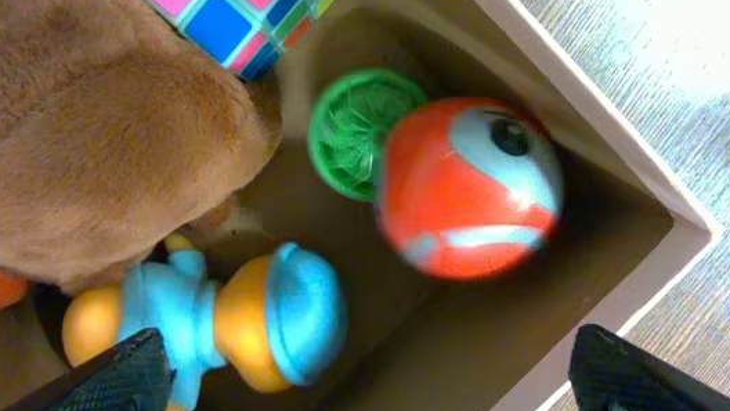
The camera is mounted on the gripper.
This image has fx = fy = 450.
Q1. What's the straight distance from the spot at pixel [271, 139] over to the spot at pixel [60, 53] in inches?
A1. Around 2.7 inches

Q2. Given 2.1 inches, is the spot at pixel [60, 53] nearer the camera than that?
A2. No

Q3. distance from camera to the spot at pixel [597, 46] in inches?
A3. Around 7.6 inches

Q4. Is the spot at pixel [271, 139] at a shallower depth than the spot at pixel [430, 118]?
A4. No

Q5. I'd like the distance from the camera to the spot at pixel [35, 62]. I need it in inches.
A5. Around 4.7 inches

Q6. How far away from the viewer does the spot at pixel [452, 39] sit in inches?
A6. Around 5.4 inches

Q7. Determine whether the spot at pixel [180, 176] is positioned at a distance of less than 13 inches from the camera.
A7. Yes

